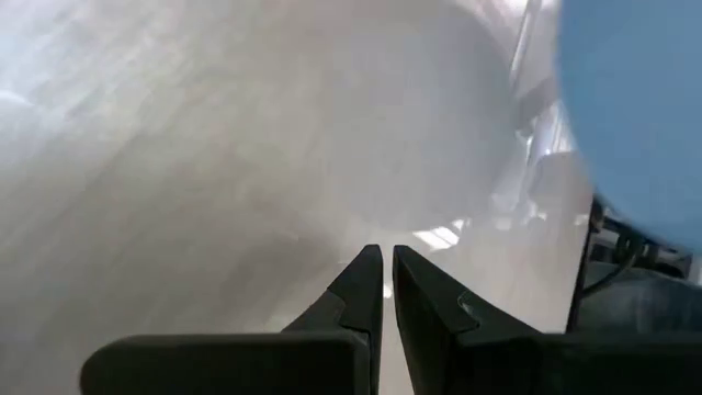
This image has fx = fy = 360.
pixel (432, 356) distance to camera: 3 inches
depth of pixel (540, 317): 9 inches
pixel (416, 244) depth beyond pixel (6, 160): 3 inches
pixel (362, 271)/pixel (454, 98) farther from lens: pixel (454, 98)
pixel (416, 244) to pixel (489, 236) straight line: 2 inches
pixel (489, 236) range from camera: 7 inches
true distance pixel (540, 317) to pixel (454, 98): 6 inches
